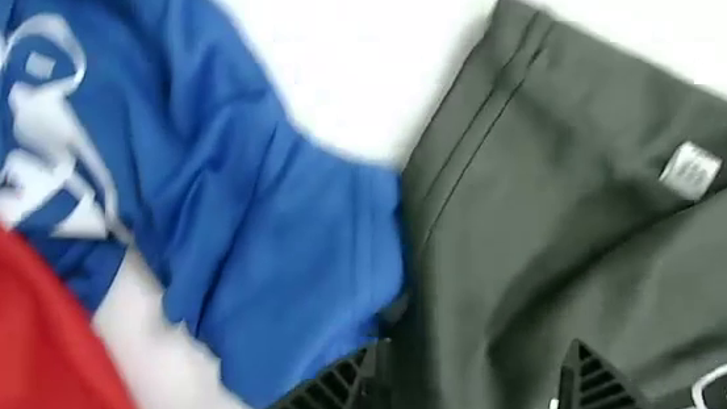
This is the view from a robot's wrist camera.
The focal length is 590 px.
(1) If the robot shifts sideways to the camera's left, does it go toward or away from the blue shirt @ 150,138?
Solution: Toward
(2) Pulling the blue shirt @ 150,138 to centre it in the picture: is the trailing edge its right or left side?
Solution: Left
